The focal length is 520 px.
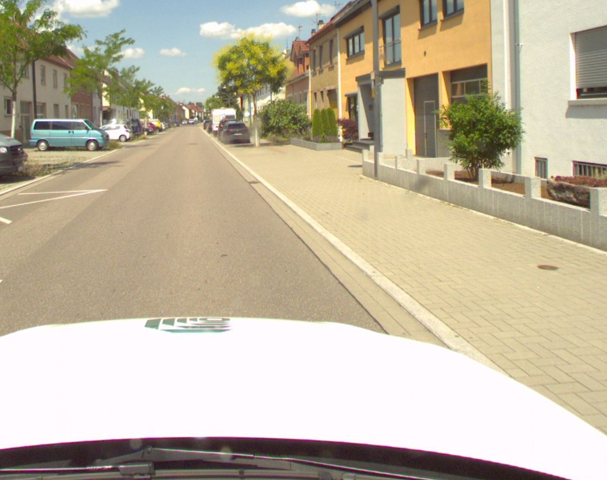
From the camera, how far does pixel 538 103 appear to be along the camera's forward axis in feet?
43.4

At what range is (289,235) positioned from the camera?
7228mm

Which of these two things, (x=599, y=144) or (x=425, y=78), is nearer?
(x=599, y=144)

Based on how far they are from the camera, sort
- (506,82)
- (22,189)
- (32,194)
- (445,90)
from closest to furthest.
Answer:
(32,194) → (22,189) → (506,82) → (445,90)

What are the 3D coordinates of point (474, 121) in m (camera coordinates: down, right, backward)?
(-2.34, 3.25, -11.08)

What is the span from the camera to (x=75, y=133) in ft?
90.3

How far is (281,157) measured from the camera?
20.7m

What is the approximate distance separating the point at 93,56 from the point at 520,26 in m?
25.0

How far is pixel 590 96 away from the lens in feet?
38.8

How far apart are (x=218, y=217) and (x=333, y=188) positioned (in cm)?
366

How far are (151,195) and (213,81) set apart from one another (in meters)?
17.5

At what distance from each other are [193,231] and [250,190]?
423 cm

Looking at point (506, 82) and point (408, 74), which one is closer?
point (506, 82)

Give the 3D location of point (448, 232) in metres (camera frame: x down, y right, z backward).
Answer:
(-0.14, 1.72, -7.30)

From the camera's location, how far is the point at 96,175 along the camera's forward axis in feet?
49.7

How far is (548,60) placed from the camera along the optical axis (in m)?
12.7

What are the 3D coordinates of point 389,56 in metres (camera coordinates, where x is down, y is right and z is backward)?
(-7.61, 3.56, -22.44)

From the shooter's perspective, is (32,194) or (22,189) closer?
(32,194)

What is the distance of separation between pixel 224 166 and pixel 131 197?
7245mm

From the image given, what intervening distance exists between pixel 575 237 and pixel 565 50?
7051mm

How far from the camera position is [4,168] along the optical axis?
12.5 metres

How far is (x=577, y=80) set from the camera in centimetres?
1207

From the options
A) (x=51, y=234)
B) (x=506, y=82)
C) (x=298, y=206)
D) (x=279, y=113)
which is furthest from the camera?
(x=279, y=113)
